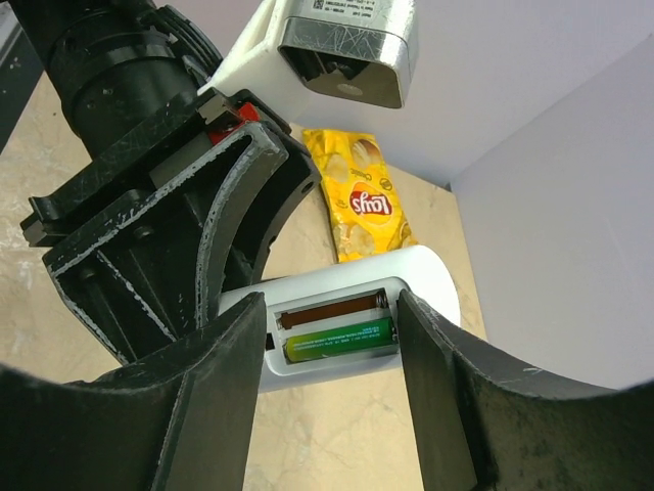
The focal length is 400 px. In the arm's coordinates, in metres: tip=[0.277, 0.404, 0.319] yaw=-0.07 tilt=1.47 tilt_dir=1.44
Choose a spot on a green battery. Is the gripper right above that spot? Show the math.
Green battery: at (371, 335)
Where the gripper would land: (330, 300)
Gap right in the picture ≈ 0.015 m
Gap up in the picture ≈ -0.012 m
Picture right, in the arm's axes = (cos(yaw), sin(yaw)) = (cos(-0.07), sin(-0.07)) = (0.998, -0.070)
Picture up, in the arm's axes = (-sin(yaw), cos(yaw)) = (0.070, 0.998)
Move = gap right × picture right + gap up × picture up = 0.015 × (0.998, -0.070) + (-0.012) × (0.070, 0.998) = (0.014, -0.013) m
Goal = tip + move = (0.277, 0.404) + (0.014, -0.013) = (0.291, 0.391) m
Distance to move = √(0.014² + (-0.013)²) = 0.019 m
Lined up (within 0.02 m)? 0.019 < 0.02, so yes
